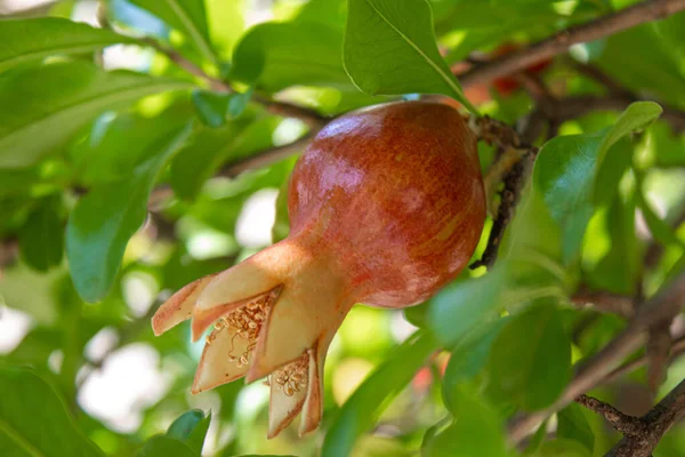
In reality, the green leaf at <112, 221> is 16mm wide.
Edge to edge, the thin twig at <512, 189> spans 4mm.
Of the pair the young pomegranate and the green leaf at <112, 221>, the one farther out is the green leaf.
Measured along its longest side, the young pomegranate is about 79mm.
